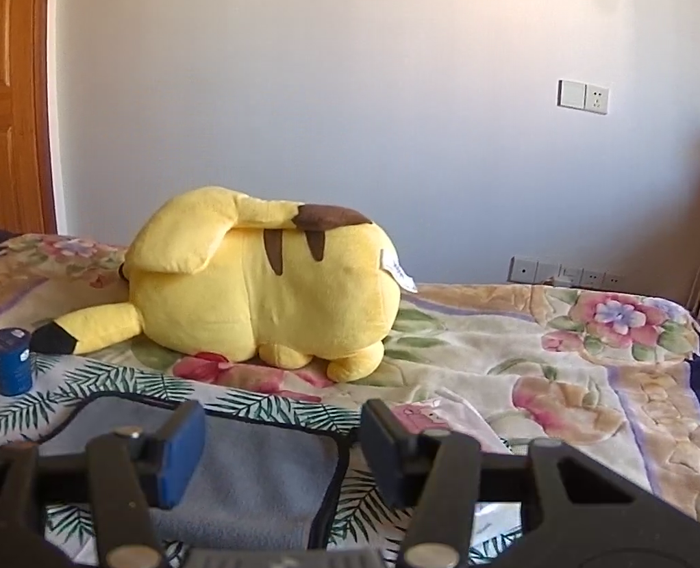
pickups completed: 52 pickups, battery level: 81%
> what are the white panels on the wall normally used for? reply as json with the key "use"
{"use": "plugging in electrical devices"}
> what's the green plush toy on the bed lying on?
the plush is yellow, and it's on a floral blanket
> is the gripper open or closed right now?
open
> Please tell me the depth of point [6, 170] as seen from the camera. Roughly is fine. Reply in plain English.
That's 5 ft.
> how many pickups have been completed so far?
52 pickups have been completed so far.
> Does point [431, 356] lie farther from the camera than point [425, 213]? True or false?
False
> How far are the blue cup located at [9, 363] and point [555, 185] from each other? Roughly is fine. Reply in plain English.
The distance is about 5 ft.
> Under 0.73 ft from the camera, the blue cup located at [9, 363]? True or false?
False
